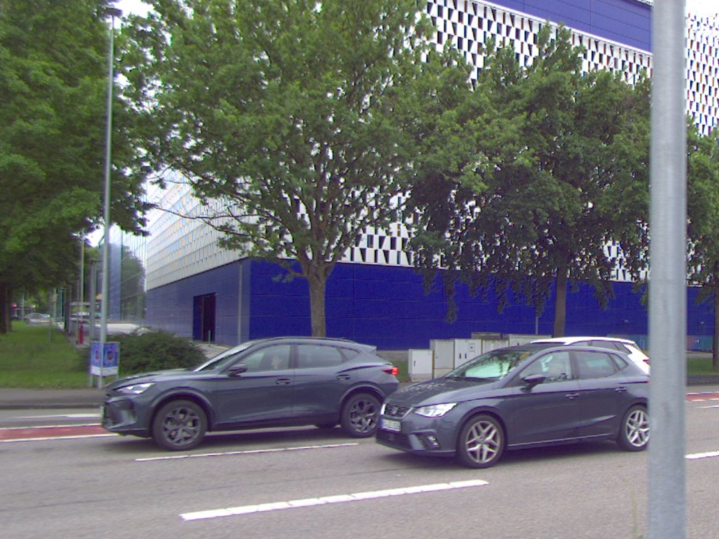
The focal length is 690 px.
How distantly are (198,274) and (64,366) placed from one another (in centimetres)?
2594

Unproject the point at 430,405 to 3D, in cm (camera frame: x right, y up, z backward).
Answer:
(85, -155, -805)

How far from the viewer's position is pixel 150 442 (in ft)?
32.1

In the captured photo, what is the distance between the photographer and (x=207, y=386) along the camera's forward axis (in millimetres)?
9879

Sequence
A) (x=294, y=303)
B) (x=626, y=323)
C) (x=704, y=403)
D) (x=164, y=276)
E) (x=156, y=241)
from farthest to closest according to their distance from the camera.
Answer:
(x=156, y=241) > (x=164, y=276) > (x=626, y=323) > (x=294, y=303) > (x=704, y=403)

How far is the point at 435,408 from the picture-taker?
26.3ft

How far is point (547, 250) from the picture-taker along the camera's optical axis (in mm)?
26097

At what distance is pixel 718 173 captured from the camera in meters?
29.1

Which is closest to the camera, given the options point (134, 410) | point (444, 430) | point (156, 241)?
point (444, 430)

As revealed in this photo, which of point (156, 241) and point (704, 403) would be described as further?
point (156, 241)

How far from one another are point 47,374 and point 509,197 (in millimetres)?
14933

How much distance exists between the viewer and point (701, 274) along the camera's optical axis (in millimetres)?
37516

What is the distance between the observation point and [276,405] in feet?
33.3

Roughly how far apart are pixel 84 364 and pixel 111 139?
23.4ft

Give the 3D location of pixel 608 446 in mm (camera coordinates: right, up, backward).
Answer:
(3370, -2303, -8811)

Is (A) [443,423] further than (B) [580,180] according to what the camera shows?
No

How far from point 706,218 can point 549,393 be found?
68.8ft

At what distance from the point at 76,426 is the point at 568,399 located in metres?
8.25

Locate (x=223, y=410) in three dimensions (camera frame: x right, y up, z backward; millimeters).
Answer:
(-1866, -1900, -9909)

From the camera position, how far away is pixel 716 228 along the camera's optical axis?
2635 centimetres

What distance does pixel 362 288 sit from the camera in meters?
39.2

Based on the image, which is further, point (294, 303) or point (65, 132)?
point (294, 303)

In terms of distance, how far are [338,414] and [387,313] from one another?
1143 inches
